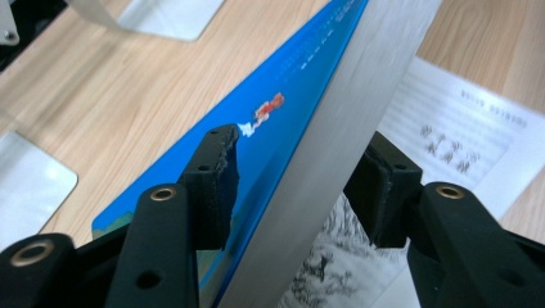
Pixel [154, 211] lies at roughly 2.6 inches from the camera.
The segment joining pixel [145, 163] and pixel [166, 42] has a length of 5.7 inches.
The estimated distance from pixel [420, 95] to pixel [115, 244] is 8.0 inches.
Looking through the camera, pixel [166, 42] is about 11.8 inches away.
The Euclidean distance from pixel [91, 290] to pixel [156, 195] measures 1.0 inches.
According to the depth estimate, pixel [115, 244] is 2.7 inches from the camera.
